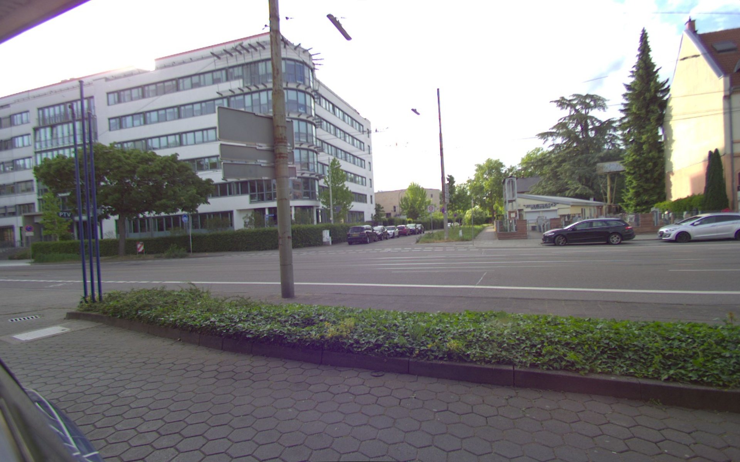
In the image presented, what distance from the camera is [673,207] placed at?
32208 mm

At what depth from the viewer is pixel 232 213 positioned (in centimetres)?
4266

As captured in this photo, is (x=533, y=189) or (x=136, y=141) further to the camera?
(x=533, y=189)

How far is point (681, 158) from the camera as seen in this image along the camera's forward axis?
33808 millimetres

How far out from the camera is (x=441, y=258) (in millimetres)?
18390

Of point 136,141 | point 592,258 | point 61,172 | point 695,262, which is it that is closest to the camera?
point 695,262

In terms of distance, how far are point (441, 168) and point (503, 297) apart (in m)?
22.8

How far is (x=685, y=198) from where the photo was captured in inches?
1299

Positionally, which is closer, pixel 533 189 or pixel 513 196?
pixel 513 196

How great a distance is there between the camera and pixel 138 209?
31647 mm

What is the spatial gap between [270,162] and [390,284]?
191 inches

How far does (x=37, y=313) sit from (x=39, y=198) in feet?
183

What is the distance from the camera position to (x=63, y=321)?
25.3ft

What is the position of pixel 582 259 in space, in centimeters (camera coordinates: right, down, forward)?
(819, 110, 1444)

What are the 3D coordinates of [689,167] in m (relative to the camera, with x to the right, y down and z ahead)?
(27.30, -5.08, 32.28)

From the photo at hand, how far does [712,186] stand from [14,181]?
257 feet

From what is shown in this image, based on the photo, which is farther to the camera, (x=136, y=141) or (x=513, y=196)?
(x=136, y=141)

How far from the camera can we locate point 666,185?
37.5 meters

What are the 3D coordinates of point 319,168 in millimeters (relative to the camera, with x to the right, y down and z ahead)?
(-6103, -8177, 52607)

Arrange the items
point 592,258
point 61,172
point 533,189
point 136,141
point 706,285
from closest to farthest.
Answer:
point 706,285 → point 592,258 → point 61,172 → point 136,141 → point 533,189

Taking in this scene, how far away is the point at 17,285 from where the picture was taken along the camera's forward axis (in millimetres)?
17718

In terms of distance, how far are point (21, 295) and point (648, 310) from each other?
18463 millimetres

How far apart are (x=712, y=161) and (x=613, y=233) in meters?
11.5
